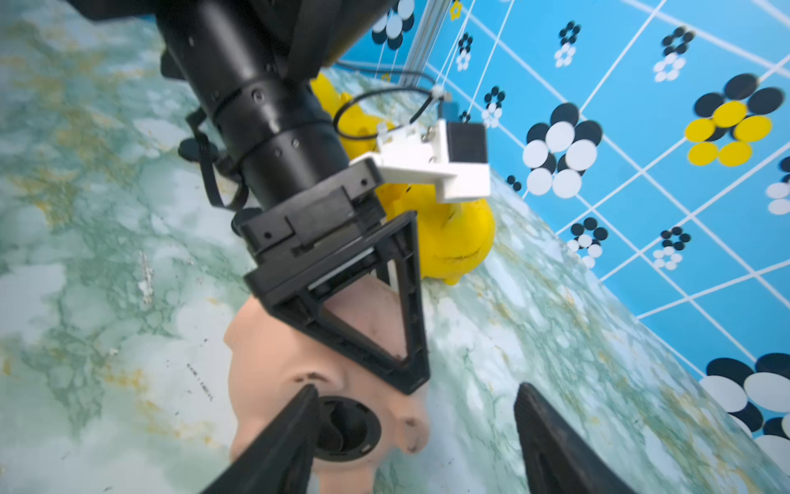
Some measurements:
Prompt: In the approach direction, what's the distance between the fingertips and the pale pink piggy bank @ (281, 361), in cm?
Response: 2.6 cm.

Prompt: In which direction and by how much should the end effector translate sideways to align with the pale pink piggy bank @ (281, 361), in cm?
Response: Maybe 5.9 cm left.

